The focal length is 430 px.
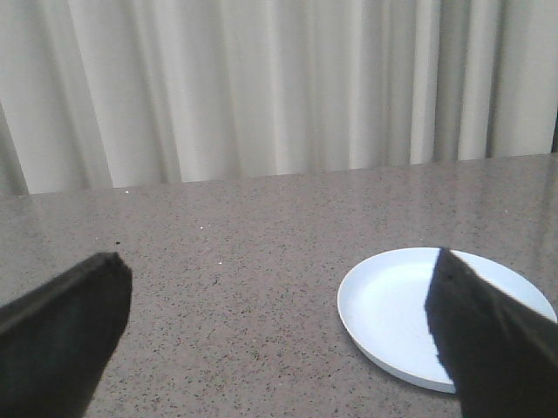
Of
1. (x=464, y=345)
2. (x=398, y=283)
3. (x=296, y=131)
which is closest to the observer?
(x=464, y=345)

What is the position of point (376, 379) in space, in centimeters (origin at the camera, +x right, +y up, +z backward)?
(7.7, -15.1, -34.2)

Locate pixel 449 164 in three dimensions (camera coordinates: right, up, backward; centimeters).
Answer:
(29.5, 4.5, -74.8)

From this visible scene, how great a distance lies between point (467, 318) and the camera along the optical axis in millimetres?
85

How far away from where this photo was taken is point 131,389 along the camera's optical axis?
0.355 m

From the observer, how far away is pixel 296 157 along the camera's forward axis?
772 millimetres

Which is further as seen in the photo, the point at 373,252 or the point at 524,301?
the point at 373,252

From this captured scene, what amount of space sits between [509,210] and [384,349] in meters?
0.320

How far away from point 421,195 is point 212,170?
14.42 inches

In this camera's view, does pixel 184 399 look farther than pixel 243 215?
No

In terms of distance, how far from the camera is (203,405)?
334 mm

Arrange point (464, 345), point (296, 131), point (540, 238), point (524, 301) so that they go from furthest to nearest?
point (296, 131) > point (540, 238) > point (524, 301) > point (464, 345)

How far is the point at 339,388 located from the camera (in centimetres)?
33.7

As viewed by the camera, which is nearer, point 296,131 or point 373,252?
point 373,252

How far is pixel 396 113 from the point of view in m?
0.750

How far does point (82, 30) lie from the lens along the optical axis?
2.224 ft

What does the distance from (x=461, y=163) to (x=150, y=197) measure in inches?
21.32

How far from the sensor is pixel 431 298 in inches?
3.91

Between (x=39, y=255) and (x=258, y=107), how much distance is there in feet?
1.316

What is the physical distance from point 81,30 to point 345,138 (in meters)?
0.464

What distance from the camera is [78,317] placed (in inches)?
3.18

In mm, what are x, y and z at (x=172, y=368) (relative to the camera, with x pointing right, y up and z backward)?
(-93, -155, -372)

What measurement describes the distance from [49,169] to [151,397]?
581 millimetres
